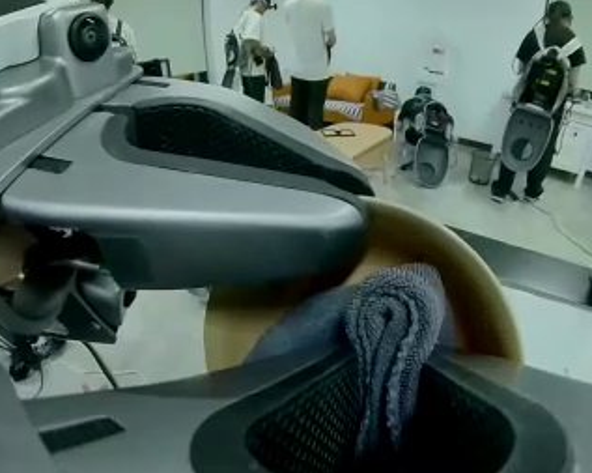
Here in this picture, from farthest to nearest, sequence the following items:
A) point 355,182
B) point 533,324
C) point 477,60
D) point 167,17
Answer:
point 167,17, point 477,60, point 533,324, point 355,182

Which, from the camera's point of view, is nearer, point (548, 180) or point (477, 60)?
point (548, 180)

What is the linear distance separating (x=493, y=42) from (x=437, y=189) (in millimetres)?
1907

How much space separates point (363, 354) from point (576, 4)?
372.2cm

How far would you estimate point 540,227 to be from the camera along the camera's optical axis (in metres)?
1.49

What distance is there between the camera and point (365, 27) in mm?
2929

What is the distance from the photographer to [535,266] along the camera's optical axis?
0.33 metres

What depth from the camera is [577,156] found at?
1.69 metres

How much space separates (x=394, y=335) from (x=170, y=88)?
0.13 m

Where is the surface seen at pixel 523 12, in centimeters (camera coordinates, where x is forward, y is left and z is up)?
(168.8, -215.5, 230.2)

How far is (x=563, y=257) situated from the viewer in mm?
1241

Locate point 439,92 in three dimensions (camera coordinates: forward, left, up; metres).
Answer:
(2.736, -1.613, 1.701)

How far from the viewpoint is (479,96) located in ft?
8.01

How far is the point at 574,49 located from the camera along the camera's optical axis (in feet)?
3.27

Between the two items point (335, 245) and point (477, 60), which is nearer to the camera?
point (335, 245)

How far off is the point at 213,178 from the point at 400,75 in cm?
369.5

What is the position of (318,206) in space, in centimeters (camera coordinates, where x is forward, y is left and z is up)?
(7.9, -0.6, 0.8)

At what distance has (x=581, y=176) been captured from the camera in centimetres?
174.2

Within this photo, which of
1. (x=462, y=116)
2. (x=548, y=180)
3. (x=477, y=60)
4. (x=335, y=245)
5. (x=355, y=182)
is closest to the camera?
(x=335, y=245)

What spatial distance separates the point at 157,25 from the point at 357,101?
2915 millimetres

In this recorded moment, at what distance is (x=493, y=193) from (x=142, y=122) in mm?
2369

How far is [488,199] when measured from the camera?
6.057 feet

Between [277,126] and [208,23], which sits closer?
[277,126]
